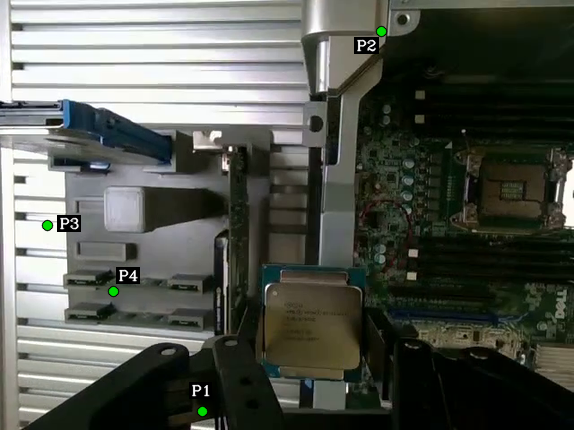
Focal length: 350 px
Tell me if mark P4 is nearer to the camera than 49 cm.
yep

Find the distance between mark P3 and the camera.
37.9 cm

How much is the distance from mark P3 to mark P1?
37.1 cm

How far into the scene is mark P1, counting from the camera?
9.8 cm

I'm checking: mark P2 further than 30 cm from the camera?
nope

